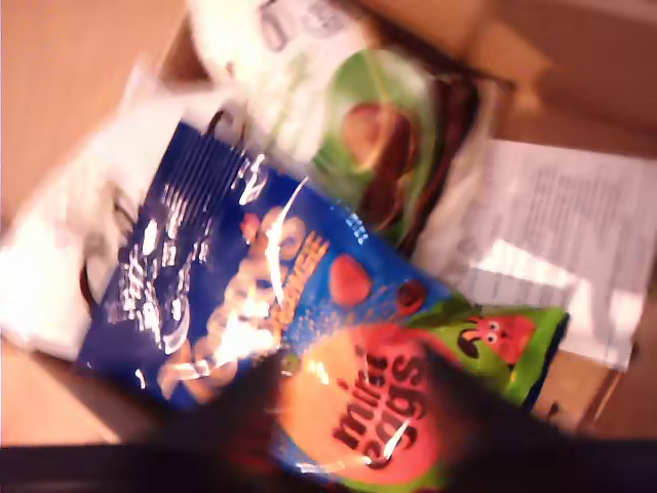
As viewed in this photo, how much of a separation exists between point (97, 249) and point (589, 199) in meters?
0.19

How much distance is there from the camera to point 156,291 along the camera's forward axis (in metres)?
0.17

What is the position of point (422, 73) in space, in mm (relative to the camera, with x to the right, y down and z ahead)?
(32, -66, 173)

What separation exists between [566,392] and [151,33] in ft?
0.75

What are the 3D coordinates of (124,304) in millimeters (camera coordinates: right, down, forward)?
(-80, 20, 176)

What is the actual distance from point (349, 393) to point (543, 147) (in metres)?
0.13

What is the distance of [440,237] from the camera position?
7.70 inches

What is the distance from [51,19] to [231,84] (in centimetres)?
13.3

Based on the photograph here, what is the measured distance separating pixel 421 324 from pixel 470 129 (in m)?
0.08

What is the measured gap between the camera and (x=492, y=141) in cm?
19.6

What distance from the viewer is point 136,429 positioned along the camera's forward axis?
0.18m

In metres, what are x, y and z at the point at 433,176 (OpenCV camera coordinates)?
(0.039, -0.030, 0.184)

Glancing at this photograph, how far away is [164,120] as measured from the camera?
177 millimetres

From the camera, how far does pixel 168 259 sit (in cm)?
17.1

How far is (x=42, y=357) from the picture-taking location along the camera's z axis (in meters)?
0.19

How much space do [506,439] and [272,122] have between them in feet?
0.45

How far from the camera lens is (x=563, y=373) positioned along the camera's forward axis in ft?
0.60

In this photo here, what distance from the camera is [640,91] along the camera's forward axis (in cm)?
18.7
